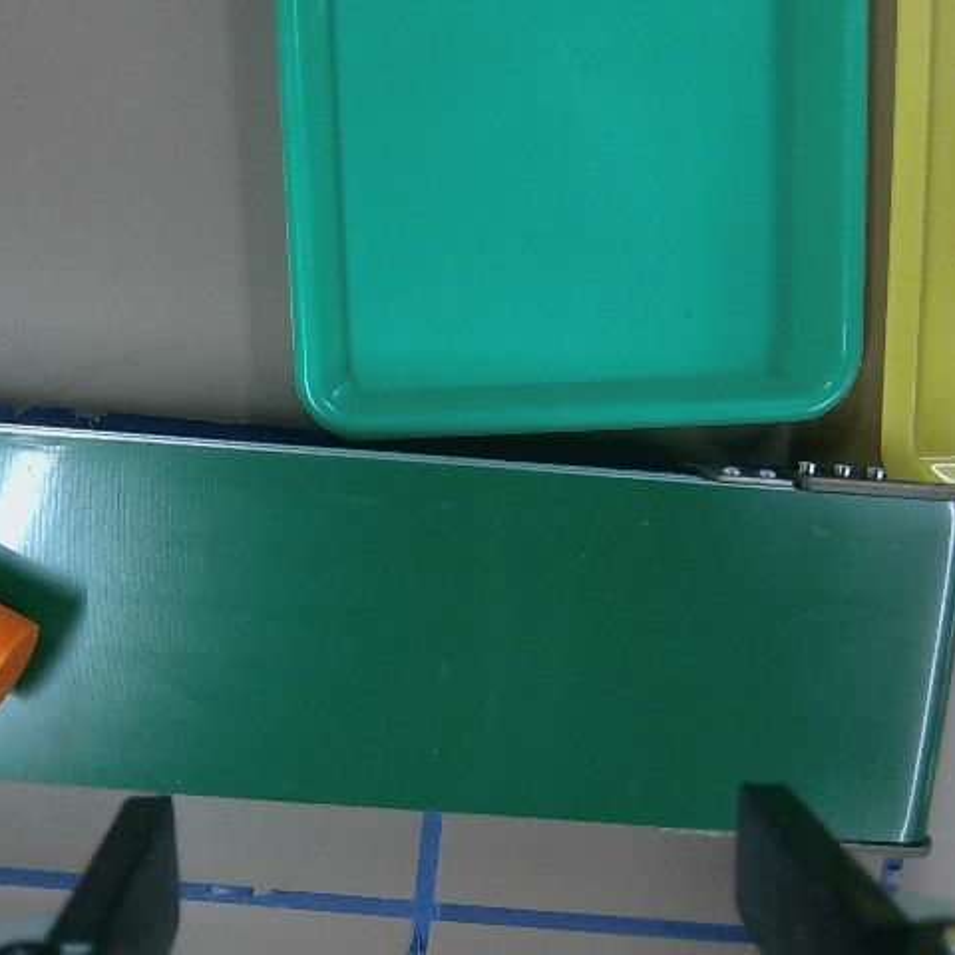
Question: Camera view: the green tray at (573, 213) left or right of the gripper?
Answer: Right.

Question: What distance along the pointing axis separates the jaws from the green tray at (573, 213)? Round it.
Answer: Around 28 centimetres.

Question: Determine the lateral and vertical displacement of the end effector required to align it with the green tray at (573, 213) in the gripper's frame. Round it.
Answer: Right by 7 centimetres / up by 15 centimetres.

